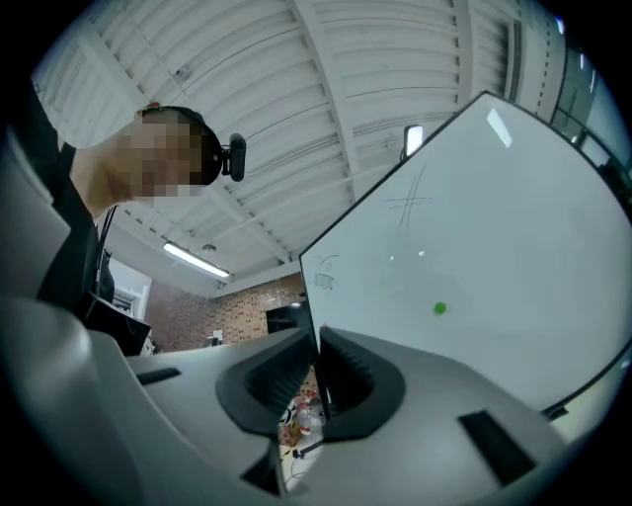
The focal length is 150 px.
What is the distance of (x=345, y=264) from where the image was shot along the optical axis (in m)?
0.598

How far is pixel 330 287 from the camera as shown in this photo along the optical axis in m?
0.636

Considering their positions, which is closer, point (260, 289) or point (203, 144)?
point (203, 144)

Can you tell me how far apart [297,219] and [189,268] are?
2.558 meters

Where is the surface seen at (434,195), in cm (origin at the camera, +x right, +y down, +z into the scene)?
(36.5, -17.1, 37.2)

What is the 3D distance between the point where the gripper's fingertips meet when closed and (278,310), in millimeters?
1768

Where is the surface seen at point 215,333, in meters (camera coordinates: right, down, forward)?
(-2.218, 1.829, 2.697)

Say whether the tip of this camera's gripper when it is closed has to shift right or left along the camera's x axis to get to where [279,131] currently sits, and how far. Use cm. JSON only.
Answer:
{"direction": "left", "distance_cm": 33.5}

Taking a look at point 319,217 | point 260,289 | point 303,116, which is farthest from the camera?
point 260,289

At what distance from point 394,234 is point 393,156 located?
1782mm

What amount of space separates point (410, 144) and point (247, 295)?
3.461m

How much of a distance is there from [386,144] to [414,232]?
1687mm

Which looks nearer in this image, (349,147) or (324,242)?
(324,242)

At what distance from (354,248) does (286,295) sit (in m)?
2.240

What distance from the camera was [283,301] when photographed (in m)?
2.529

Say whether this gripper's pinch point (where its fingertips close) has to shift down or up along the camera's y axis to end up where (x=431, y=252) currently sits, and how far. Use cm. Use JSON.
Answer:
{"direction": "up", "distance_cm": 4.9}

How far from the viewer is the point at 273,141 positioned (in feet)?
4.077

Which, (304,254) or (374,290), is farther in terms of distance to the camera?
(304,254)

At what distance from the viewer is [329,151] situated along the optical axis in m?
1.446

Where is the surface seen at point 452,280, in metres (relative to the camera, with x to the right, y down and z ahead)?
(0.355, 0.076, 0.304)

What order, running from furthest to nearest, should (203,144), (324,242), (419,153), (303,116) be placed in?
(303,116) → (324,242) → (419,153) → (203,144)

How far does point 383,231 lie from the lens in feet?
1.621

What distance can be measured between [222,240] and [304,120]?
2.082 m

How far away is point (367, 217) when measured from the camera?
556 mm

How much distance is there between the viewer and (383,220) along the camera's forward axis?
0.500 metres

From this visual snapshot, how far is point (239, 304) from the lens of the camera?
9.169ft

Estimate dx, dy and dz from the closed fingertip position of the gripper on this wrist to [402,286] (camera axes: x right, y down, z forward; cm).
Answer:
(26.7, 5.3, 30.1)
